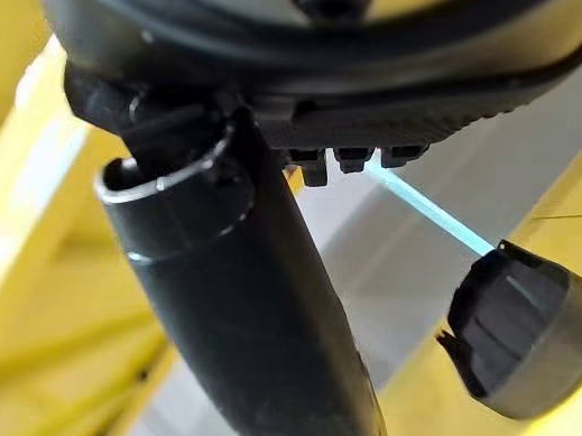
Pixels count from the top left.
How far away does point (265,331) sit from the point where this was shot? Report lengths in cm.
6.1 centimetres
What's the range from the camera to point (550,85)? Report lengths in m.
0.062 metres
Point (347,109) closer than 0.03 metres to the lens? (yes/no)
no
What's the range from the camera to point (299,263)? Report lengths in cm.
6.3 centimetres
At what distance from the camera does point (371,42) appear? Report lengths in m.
0.052 metres
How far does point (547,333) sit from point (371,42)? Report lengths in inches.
11.7 inches
